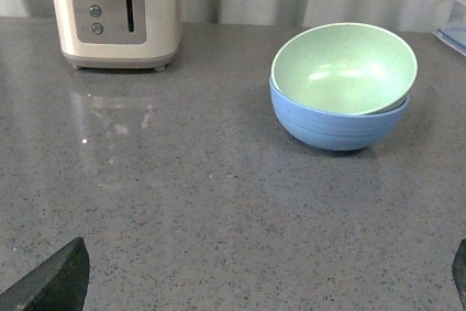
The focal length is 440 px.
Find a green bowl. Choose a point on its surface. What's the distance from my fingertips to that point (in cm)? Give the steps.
Where the fingertips would meet: pixel (264, 255), depth ≈ 10.2 cm
Green bowl: pixel (342, 67), depth ≈ 45.9 cm
Forward = object depth - fingertip depth = 45.9 - 10.2 = 35.7 cm
Right of the fingertips ≈ 11.3 cm
Down from the fingertips ≈ -12.1 cm
Distance = √(forward² + right² + down²) = √(35.7² + 11.3² + (-12.1)²) = 39.4 cm
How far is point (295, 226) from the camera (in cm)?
33.4
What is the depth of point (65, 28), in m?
0.526
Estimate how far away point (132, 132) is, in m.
0.448
